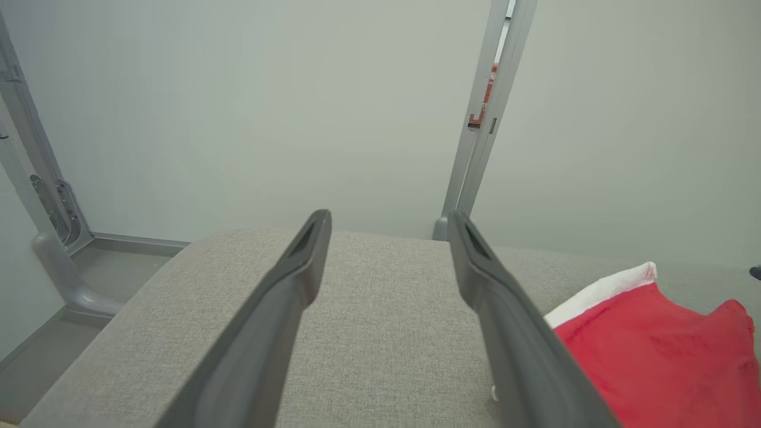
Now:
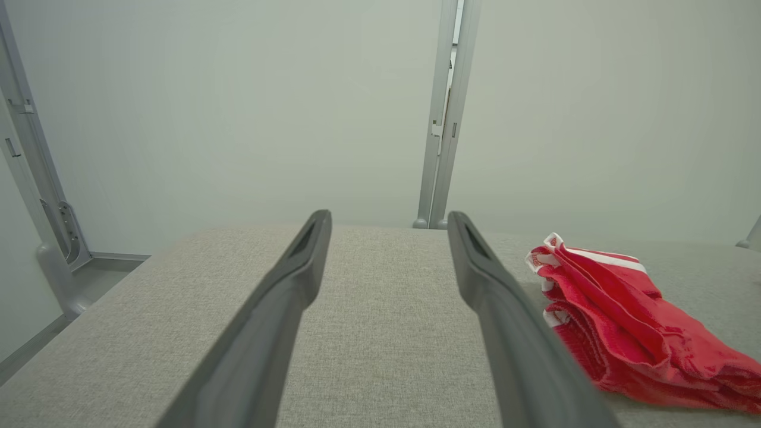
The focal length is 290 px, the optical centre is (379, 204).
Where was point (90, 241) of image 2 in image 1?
[91, 221]
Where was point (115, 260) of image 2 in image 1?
[117, 241]
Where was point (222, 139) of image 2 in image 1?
[232, 121]
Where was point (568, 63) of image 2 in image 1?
[630, 59]
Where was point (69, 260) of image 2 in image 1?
[68, 241]
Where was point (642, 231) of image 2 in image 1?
[674, 243]
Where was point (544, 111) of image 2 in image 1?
[595, 111]
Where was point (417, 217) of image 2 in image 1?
[440, 216]
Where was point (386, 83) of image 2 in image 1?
[422, 68]
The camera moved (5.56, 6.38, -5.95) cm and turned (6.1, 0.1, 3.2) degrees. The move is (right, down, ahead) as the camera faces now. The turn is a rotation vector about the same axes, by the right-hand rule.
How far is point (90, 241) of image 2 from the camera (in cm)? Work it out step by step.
Match in image 1: (91, 221)
Lens distortion: too large to triangulate
Depth by eye: about 82.6 cm
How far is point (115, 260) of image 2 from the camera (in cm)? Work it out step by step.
Match in image 1: (117, 241)
Lens distortion: too large to triangulate
Depth by eye: about 84.3 cm
